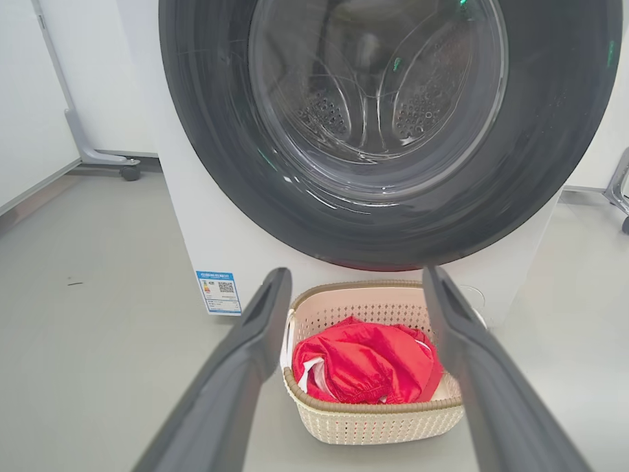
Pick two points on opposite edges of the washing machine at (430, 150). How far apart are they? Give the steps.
True size ≈ 51.1 cm
Endpoints: (158, 150), (585, 150)
Size in pixels = 585 − 158 = 427 px
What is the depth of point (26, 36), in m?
0.745
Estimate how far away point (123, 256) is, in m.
0.702
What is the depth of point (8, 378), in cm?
46.1
